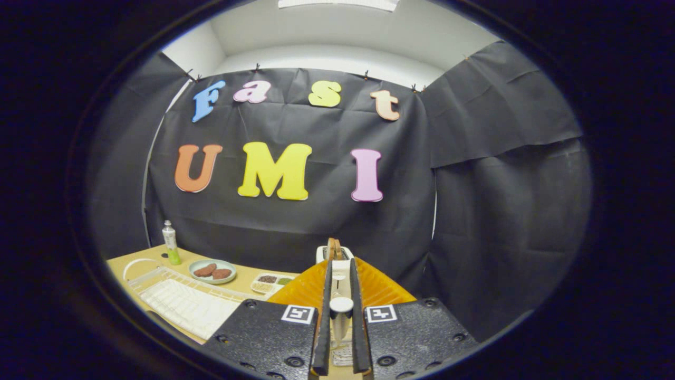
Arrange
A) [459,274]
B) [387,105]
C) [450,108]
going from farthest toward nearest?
[387,105]
[450,108]
[459,274]

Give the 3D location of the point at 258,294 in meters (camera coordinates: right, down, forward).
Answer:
(-0.278, 0.383, 0.413)

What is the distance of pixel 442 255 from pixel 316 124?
1.045 metres

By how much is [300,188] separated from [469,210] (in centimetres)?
80.5

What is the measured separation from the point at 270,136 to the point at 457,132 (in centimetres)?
98.3

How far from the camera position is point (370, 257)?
2.686ft

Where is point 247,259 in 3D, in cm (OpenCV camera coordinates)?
(-45.9, 36.4, 66.6)

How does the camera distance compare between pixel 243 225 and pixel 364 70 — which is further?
pixel 364 70

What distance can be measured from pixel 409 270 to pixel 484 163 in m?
0.760

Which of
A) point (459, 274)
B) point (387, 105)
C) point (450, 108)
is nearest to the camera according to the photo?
point (459, 274)

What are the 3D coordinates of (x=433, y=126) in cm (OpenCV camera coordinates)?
(57.5, -49.1, 88.1)

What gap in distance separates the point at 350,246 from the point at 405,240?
0.990 ft

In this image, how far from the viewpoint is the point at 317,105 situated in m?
0.847

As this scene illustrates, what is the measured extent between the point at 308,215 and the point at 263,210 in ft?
0.706

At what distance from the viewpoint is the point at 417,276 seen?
822 millimetres

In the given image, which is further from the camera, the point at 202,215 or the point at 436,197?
the point at 436,197

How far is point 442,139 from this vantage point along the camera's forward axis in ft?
2.668

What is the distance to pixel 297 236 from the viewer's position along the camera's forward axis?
0.740 metres

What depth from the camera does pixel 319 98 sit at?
0.853 metres

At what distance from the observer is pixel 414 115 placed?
0.937m

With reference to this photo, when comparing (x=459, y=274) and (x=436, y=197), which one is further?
(x=436, y=197)

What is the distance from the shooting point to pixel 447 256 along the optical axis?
0.688 m

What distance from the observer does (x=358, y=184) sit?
0.831 meters
